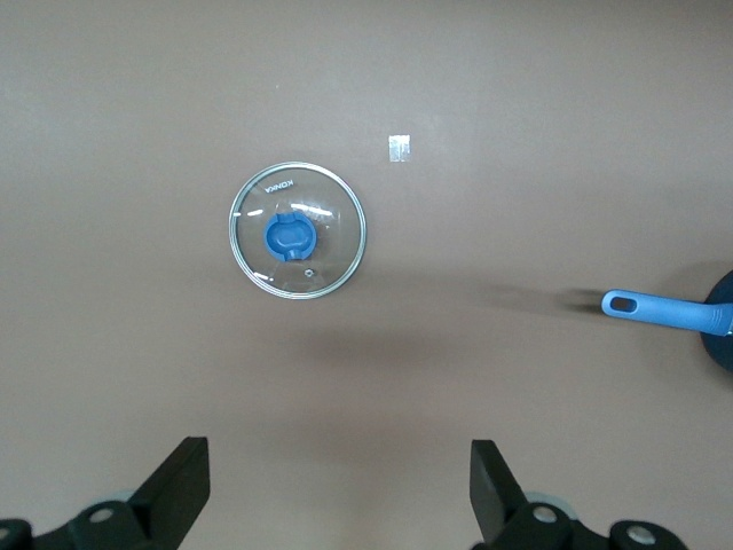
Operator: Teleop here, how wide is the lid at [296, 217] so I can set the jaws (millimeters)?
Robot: 172 mm
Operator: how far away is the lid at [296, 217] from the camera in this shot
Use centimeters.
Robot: 50.4 cm
